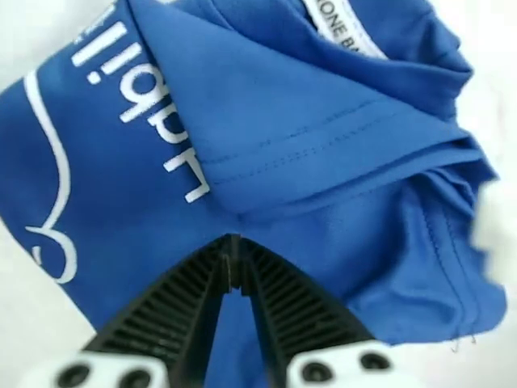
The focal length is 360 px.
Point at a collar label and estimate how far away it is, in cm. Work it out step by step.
Pixel: (343, 29)
Edge pixels: (329, 40), (358, 20)
Apparent size = √((358 − 329)² + (40 − 20)²) = 35 px
Actual size ≈ 1.0 cm
Depth = focal length × actual size ÷ apparent size = 360 × 1.0 ÷ 35 = 10.3 cm
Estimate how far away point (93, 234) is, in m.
0.14
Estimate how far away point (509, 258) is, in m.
0.16
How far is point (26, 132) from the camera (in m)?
0.12
